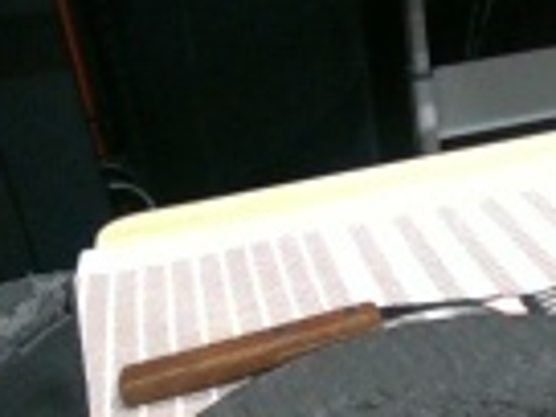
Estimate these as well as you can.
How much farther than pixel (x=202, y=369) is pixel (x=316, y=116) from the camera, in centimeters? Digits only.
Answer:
127
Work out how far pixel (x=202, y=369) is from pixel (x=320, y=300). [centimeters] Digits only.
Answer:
7
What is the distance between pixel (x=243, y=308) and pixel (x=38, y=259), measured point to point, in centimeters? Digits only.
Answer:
105
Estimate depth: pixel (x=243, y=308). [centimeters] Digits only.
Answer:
39
